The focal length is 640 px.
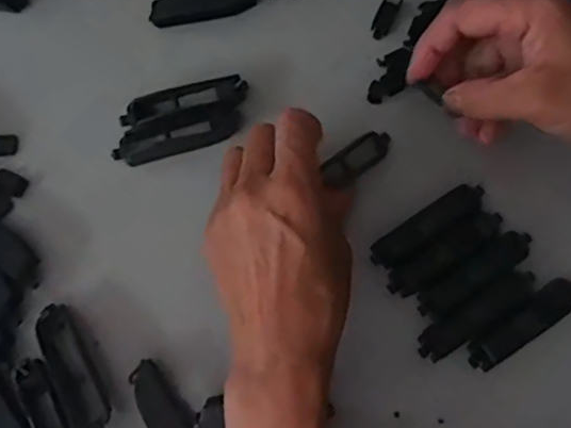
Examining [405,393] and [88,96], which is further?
[88,96]

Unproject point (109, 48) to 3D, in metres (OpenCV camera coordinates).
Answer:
(-0.112, -0.105, 0.406)

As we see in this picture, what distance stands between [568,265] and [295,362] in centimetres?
17.5

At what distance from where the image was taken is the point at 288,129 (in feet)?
1.002

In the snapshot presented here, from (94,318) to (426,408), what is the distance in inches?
7.37

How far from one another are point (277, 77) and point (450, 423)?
8.87 inches

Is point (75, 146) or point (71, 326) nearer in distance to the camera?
point (71, 326)

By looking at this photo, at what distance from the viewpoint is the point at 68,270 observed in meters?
0.366

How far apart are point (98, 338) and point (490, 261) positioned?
0.219 m

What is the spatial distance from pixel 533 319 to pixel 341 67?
0.186m

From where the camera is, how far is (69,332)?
355 mm

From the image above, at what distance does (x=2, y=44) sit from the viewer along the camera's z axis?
1.342 ft

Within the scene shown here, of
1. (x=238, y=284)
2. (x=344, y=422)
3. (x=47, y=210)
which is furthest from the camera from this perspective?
(x=47, y=210)

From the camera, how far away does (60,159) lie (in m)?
0.389

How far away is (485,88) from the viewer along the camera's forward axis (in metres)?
0.317

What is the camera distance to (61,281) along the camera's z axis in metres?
0.363

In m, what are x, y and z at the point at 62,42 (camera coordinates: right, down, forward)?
(-0.142, -0.109, 0.408)

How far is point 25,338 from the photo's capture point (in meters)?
0.352

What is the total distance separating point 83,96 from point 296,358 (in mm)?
221

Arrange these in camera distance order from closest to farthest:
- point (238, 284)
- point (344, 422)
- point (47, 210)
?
point (238, 284) < point (344, 422) < point (47, 210)

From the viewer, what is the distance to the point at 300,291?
29.2cm

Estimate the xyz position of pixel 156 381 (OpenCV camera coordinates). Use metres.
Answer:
(-0.068, 0.088, 0.343)

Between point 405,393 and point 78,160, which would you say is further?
point 78,160
